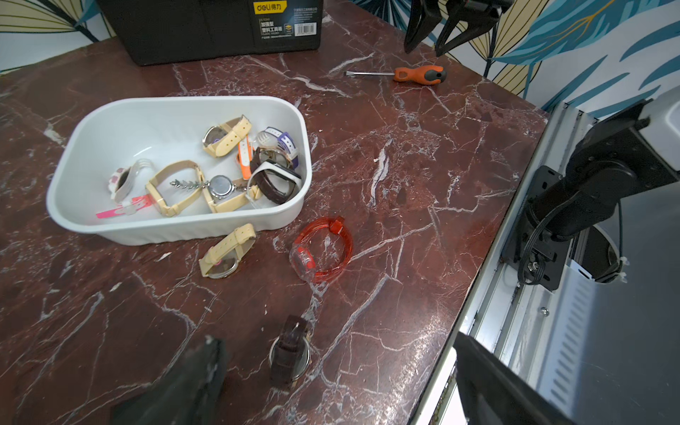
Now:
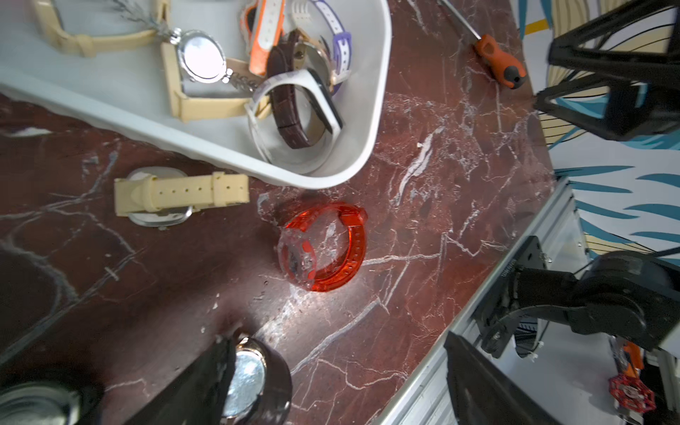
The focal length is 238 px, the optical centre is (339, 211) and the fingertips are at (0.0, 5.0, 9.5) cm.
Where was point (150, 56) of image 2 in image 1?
[201, 200]
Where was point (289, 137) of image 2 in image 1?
[273, 198]
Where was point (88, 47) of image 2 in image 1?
[177, 209]
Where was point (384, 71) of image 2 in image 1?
[305, 136]
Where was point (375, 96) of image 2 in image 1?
[305, 151]
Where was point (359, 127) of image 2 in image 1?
[304, 172]
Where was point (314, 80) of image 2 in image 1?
[270, 163]
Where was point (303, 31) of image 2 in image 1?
[263, 146]
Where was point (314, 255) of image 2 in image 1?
[317, 260]
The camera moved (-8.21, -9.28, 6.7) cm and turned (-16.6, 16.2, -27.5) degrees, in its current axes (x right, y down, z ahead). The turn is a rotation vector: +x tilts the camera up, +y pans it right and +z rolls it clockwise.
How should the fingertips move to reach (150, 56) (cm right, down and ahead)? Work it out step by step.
Match in image 1: (201, 200)
Lens distortion: small, but non-square pixels can throw off triangulation
Depth: about 14.9 cm
Right of the camera: about -11.8 cm
Down from the camera: about -9.2 cm
From the fingertips = (right, down, depth) - fingertips = (-11.8, -9.2, 14.9) - (0.0, 5.0, 9.5) = (-11.8, -14.2, 5.4) cm
Between the fingers? no
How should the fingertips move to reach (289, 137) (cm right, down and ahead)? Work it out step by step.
Match in image 1: (273, 198)
Lens distortion: small
Corrected for the turn = (273, 198) rotated by (16.6, -16.2, 27.5) degrees = (221, 66)
Disparity in y = 66 - 137 = -71 px
Pixels from centre = 66 - 211 = -145 px
Depth = (focal length * move down - pixels from centre * move ahead) / disparity = (238 * (-9.28) - (-145) * 6.7) / (-71) = (-2208.64 - (-971.5)) / (-71) = -1237.14 / (-71) = 17.4 cm
Right of the camera: about -3.7 cm
Down from the camera: about -5.1 cm
From the fingertips = (right, down, depth) - fingertips = (-3.7, -5.1, 17.4) - (0.0, 5.0, 9.5) = (-3.7, -10.1, 7.9) cm
Between the fingers? no
